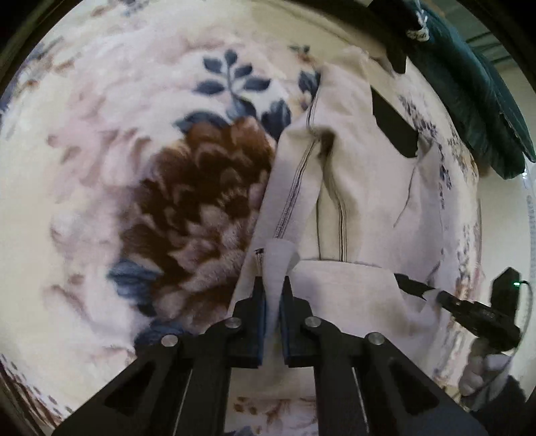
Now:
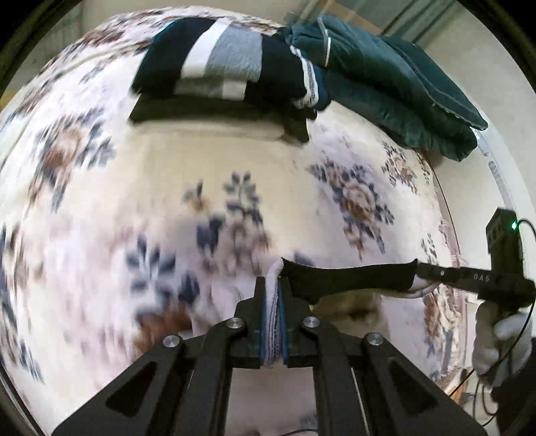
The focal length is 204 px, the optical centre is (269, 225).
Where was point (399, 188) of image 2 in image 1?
[456, 167]
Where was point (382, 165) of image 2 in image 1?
[448, 138]
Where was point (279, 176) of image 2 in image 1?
[377, 85]
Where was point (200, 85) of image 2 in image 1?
out of view
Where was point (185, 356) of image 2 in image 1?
on the gripper
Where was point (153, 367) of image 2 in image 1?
on the gripper
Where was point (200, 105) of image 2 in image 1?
out of view
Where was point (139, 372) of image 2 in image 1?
on the gripper
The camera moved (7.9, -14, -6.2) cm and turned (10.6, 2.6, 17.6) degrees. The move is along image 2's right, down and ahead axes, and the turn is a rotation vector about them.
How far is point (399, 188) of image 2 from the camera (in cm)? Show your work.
In image 1: (456, 167)
Lens distortion: too large to triangulate
Estimated depth ≈ 51.4 cm
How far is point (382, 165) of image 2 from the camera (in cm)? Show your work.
In image 1: (448, 138)
Lens distortion: too large to triangulate
Estimated depth ≈ 51.3 cm
